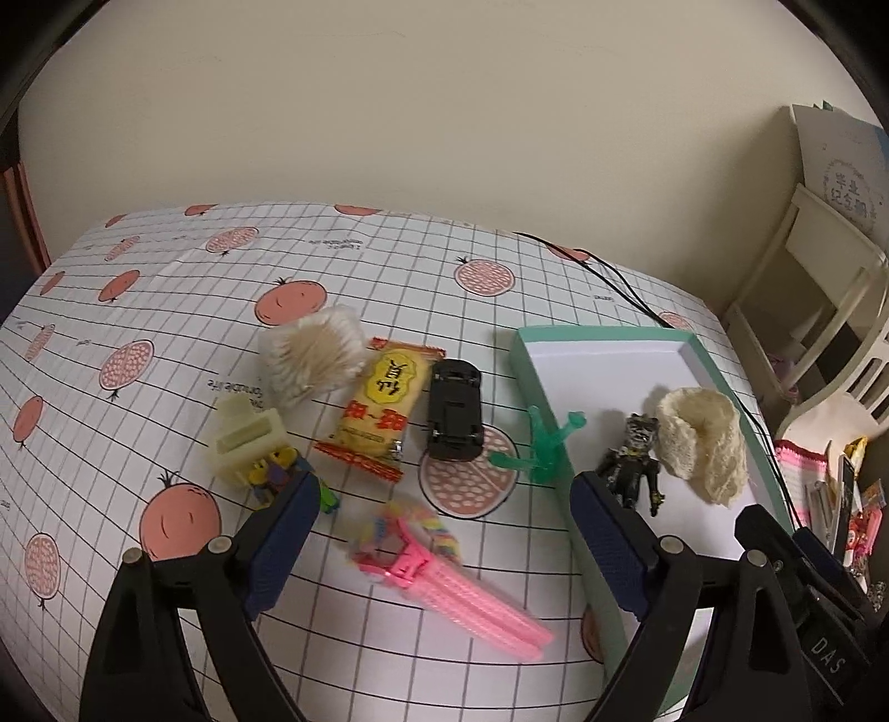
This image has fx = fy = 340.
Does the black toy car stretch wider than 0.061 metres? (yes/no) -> no
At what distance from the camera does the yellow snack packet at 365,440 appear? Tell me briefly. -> The camera is separated from the yellow snack packet at 365,440 by 0.195 metres.
